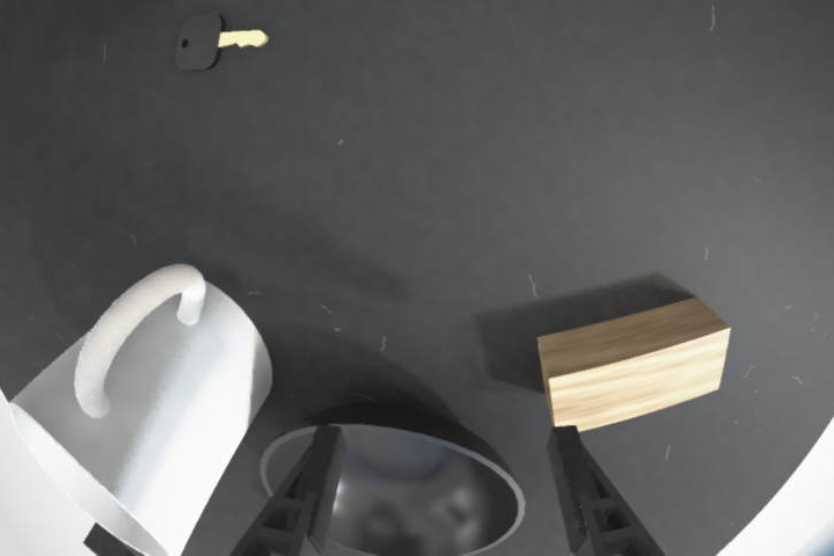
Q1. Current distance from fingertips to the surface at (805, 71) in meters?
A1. 0.220 m.

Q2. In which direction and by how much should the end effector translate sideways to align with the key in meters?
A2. Left 0.092 m.

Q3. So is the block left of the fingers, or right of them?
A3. Right.

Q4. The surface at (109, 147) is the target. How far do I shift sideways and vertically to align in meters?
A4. Left 0.169 m and up 0.095 m.

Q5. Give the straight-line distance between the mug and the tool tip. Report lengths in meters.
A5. 0.101 m.

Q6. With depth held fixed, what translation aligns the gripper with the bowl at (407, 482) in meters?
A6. Left 0.024 m and down 0.105 m.

